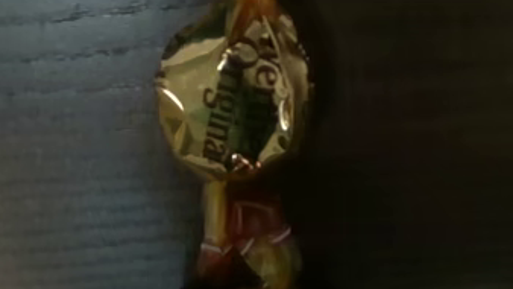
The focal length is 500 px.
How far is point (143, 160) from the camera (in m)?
0.09
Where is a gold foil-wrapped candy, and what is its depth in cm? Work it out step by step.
Pixel: (234, 79)
Endpoints: (200, 21), (271, 163)
Apparent size = √((271 - 200)² + (163 - 21)²) = 159 px
Physical size ≈ 2.1 cm
Distance from the camera = focal length × physical size / apparent size = 500 × 2.1 / 159 = 6.6 cm
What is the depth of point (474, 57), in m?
0.08
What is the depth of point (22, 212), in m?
0.09
